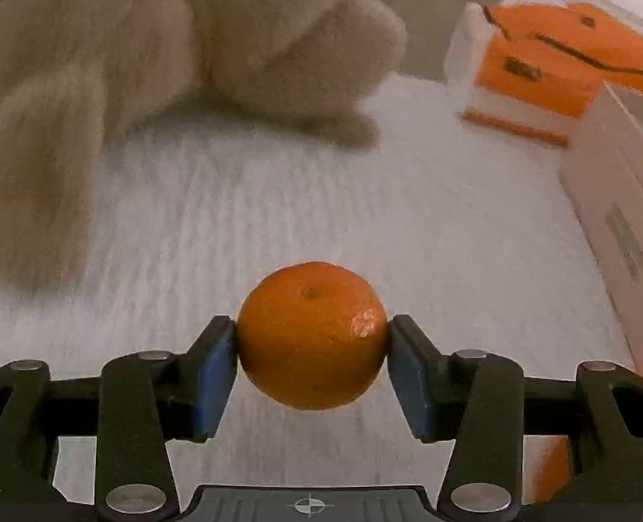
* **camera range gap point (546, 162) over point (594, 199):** 5.6 cm
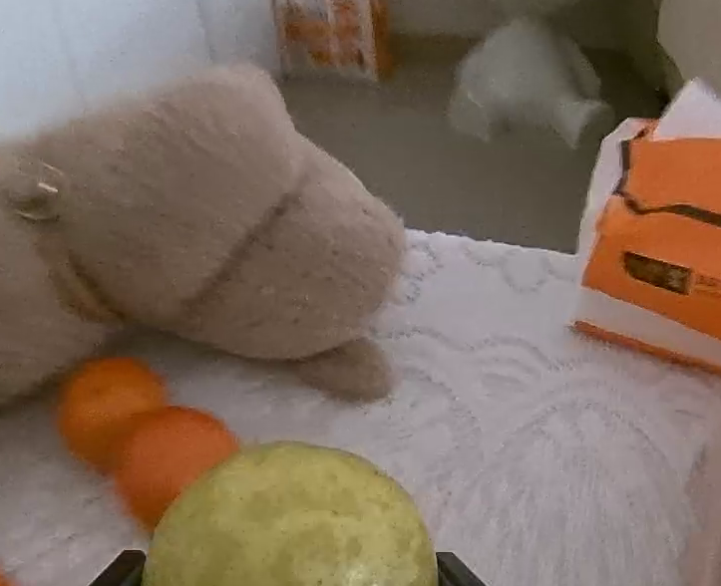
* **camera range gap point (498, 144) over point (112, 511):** 109.3 cm
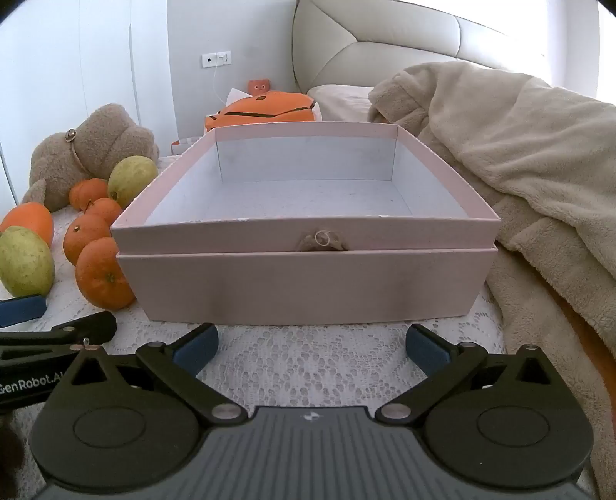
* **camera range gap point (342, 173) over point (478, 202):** 16.5 cm
